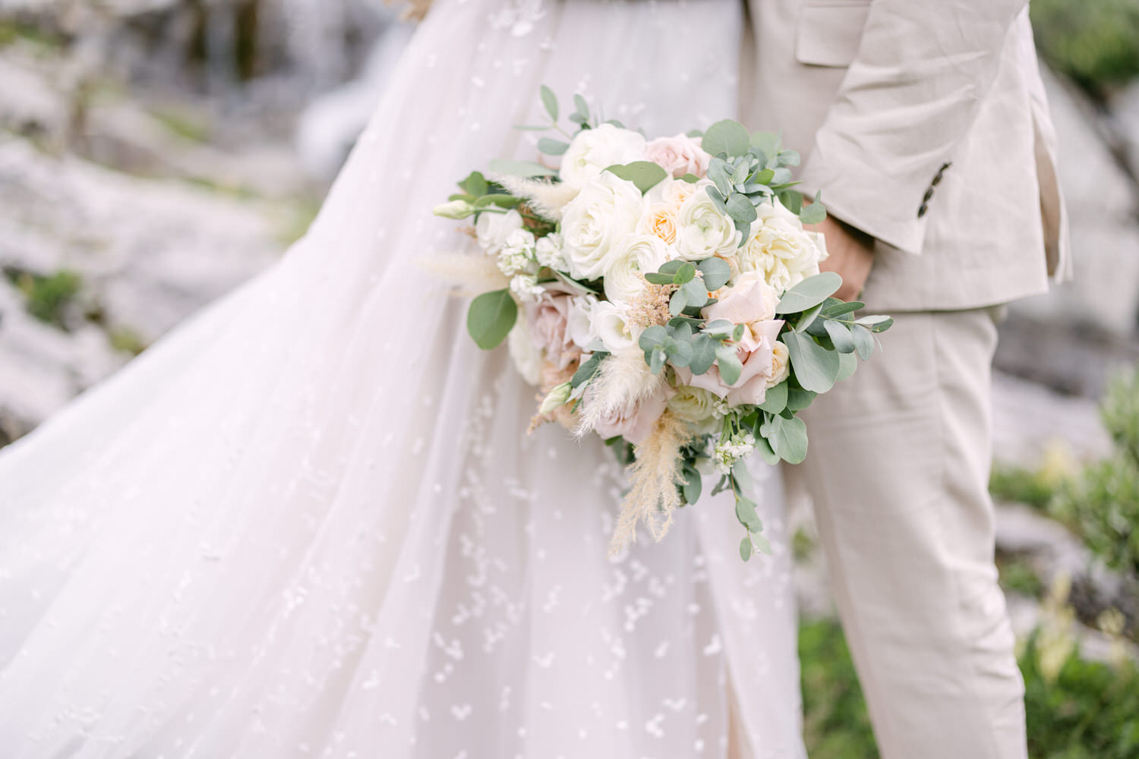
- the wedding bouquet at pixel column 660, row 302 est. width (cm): 38.3
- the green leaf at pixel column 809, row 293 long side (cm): 6.2
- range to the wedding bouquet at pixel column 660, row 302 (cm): 85.8
